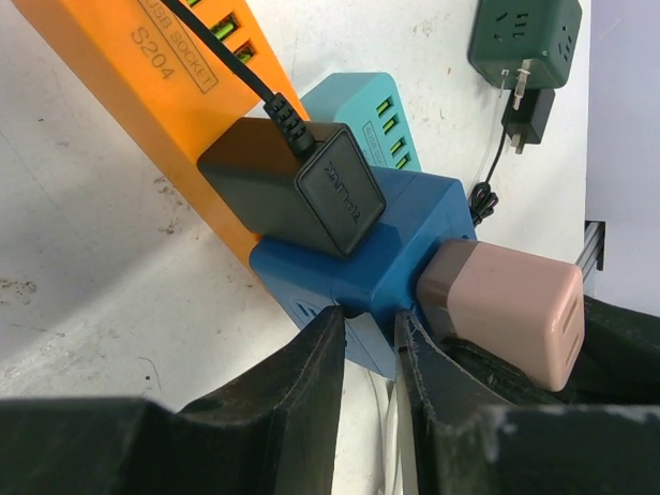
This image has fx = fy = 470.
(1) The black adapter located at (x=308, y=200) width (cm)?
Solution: 5.4 cm.
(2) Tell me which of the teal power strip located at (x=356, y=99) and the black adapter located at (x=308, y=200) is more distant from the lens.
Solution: The teal power strip.
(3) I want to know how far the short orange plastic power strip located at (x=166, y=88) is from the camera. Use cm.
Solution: 13.5 cm.
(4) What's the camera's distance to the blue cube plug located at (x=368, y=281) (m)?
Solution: 0.136 m.
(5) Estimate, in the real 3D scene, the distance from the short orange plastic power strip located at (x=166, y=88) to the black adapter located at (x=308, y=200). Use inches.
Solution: 2.2 in.
